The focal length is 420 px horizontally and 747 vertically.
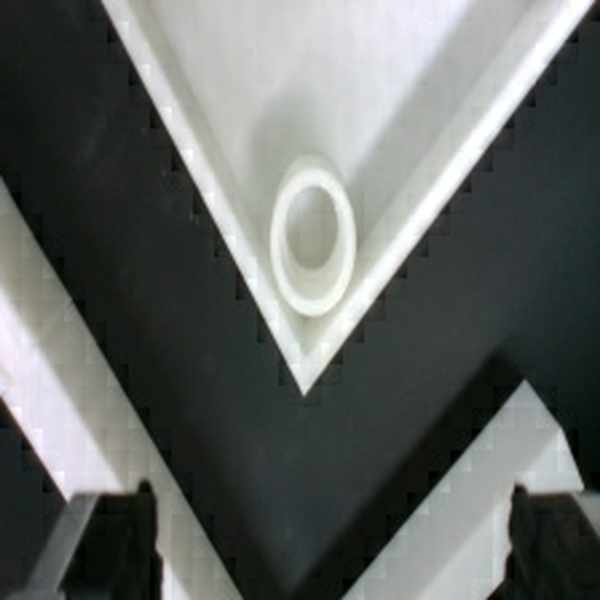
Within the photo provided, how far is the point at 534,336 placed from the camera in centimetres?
20.1

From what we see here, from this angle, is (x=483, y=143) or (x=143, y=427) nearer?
(x=483, y=143)

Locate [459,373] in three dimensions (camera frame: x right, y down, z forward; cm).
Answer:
(7.4, 2.1, 20.3)

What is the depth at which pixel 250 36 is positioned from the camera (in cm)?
17.3

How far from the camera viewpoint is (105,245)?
18.5 centimetres

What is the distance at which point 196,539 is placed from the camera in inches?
7.98

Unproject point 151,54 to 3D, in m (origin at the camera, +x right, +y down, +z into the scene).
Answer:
(-0.053, -0.047, 0.147)

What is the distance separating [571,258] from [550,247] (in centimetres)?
1.1

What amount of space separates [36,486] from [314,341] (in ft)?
0.479

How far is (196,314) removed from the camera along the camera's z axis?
0.631 feet

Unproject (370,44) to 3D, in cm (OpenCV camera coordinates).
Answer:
(2.8, -5.8, 17.5)

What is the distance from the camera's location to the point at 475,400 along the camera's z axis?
20.5 cm

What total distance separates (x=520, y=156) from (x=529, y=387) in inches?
2.36

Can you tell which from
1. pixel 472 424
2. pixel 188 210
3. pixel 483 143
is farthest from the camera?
pixel 472 424

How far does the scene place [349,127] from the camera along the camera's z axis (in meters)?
0.180

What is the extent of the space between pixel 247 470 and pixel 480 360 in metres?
0.116

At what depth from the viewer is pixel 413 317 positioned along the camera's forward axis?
19.7cm

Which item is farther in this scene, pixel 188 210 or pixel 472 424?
pixel 472 424

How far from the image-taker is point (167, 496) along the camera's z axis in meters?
0.195

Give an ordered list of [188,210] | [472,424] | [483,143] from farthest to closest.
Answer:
[472,424], [188,210], [483,143]

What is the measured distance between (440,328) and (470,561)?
59 millimetres

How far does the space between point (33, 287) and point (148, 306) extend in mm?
44

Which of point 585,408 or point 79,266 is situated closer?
point 79,266
